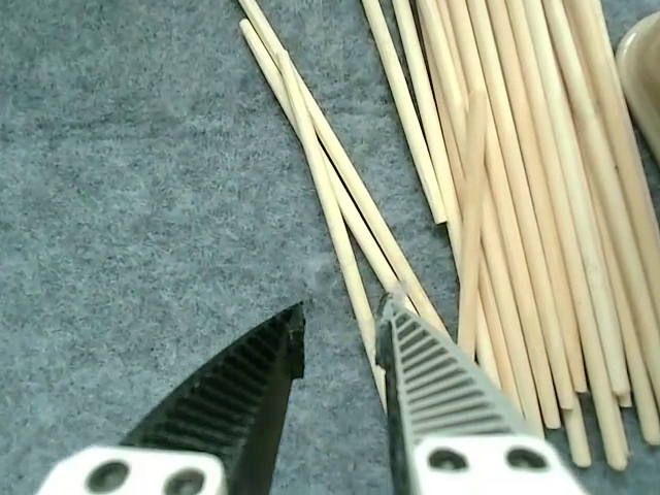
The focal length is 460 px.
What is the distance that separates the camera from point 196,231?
179 millimetres

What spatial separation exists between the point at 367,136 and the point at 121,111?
0.099 meters

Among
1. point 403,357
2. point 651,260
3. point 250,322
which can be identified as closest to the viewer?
point 403,357

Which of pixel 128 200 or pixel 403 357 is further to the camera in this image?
pixel 128 200

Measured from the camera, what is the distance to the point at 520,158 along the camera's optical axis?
154 mm

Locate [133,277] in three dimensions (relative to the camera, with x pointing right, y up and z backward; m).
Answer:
(-0.077, -0.012, -0.183)

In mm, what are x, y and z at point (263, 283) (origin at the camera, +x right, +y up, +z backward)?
(-25, -13, -175)

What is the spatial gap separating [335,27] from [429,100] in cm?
4.6

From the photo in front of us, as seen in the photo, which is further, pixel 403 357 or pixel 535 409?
pixel 535 409

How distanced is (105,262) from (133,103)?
6.4cm

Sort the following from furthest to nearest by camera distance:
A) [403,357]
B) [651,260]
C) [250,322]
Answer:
[250,322] > [651,260] > [403,357]

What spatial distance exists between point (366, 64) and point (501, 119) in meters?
0.053

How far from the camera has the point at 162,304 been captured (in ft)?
0.592

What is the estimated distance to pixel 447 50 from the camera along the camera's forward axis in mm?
159

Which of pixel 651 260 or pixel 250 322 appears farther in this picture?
pixel 250 322

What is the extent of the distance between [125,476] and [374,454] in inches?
4.41

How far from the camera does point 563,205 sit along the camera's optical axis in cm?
15.1

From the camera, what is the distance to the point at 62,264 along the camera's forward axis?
188 millimetres

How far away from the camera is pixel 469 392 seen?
3.63 inches

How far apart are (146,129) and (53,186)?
46 millimetres

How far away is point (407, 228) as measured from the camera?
0.167m

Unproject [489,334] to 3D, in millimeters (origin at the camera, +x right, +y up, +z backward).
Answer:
(54, -29, -158)

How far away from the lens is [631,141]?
0.493 feet
